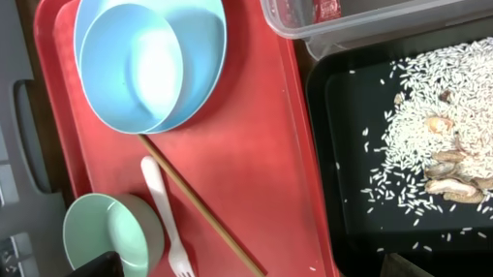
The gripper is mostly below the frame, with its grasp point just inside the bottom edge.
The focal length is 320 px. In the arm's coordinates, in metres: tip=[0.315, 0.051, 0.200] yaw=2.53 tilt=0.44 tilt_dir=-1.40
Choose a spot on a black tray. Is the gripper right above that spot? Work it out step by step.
Black tray: at (332, 172)
Going straight down, the gripper lands at: (319, 170)
Error right in the image ~ 0.009 m
Error up in the image ~ -0.006 m
Image right, in the arm's axes = (cos(yaw), sin(yaw)) = (cos(2.53), sin(2.53)) = (-0.819, 0.574)
Image up, in the arm's axes = (-sin(yaw), cos(yaw)) = (-0.574, -0.819)
Move = error right * image right + error up * image up = 0.009 * (-0.819, 0.574) + (-0.006) * (-0.574, -0.819) = (-0.004, 0.010) m
New position = tip + move = (0.315, 0.051) + (-0.004, 0.010) = (0.311, 0.061) m
Length of the move = sqrt((-0.004)**2 + 0.010**2) = 0.011 m
Lined up (within 0.02 m)? 0.011 < 0.02, so yes
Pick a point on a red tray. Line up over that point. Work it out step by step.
Red tray: at (282, 124)
Going straight down, the gripper lands at: (319, 170)
Error right in the image ~ -0.039 m
Error up in the image ~ 0.037 m
Image right, in the arm's axes = (cos(yaw), sin(yaw)) = (cos(2.53), sin(2.53)) = (-0.819, 0.574)
Image up, in the arm's axes = (-sin(yaw), cos(yaw)) = (-0.574, -0.819)
Move = error right * image right + error up * image up = -0.039 * (-0.819, 0.574) + 0.037 * (-0.574, -0.819) = (0.011, -0.053) m
New position = tip + move = (0.315, 0.051) + (0.011, -0.053) = (0.326, -0.002) m
Length of the move = sqrt(0.011**2 + (-0.053)**2) = 0.054 m
Lined up before the move (within 0.02 m)? 0.054 >= 0.02, so no
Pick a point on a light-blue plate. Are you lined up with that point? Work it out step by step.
Light-blue plate: at (198, 17)
Going straight down, the gripper lands at: (319, 170)
Error right in the image ~ -0.123 m
Error up in the image ~ 0.139 m
Image right, in the arm's axes = (cos(yaw), sin(yaw)) = (cos(2.53), sin(2.53)) = (-0.819, 0.574)
Image up, in the arm's axes = (-sin(yaw), cos(yaw)) = (-0.574, -0.819)
Move = error right * image right + error up * image up = -0.123 * (-0.819, 0.574) + 0.139 * (-0.574, -0.819) = (0.021, -0.184) m
New position = tip + move = (0.315, 0.051) + (0.021, -0.184) = (0.336, -0.133) m
Length of the move = sqrt(0.021**2 + (-0.184)**2) = 0.185 m
Lined up (within 0.02 m)? 0.185 >= 0.02, so no
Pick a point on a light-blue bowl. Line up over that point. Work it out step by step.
Light-blue bowl: at (133, 57)
Going straight down, the gripper lands at: (319, 170)
Error right in the image ~ -0.206 m
Error up in the image ~ 0.107 m
Image right, in the arm's axes = (cos(yaw), sin(yaw)) = (cos(2.53), sin(2.53)) = (-0.819, 0.574)
Image up, in the arm's axes = (-sin(yaw), cos(yaw)) = (-0.574, -0.819)
Move = error right * image right + error up * image up = -0.206 * (-0.819, 0.574) + 0.107 * (-0.574, -0.819) = (0.107, -0.206) m
New position = tip + move = (0.315, 0.051) + (0.107, -0.206) = (0.422, -0.155) m
Length of the move = sqrt(0.107**2 + (-0.206)**2) = 0.232 m
Lined up before the move (within 0.02 m)? 0.232 >= 0.02, so no
